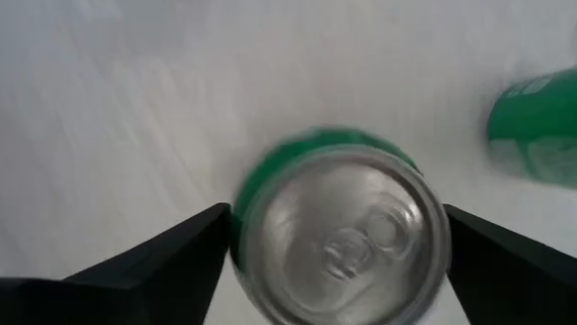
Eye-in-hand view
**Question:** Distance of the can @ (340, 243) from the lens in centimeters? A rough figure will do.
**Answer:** about 9 cm

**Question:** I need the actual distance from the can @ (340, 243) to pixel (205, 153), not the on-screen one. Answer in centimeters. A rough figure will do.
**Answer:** about 14 cm

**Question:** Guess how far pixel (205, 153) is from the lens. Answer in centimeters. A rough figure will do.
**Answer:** about 20 cm

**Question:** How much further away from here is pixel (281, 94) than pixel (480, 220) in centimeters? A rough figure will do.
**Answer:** about 11 cm

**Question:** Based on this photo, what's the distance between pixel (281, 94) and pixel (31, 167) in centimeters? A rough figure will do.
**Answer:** about 16 cm

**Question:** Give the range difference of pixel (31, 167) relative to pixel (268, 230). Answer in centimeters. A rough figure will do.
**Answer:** about 11 cm

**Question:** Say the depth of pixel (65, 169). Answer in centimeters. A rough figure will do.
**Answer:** about 20 cm

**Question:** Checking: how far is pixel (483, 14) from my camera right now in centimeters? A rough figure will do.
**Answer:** about 20 cm

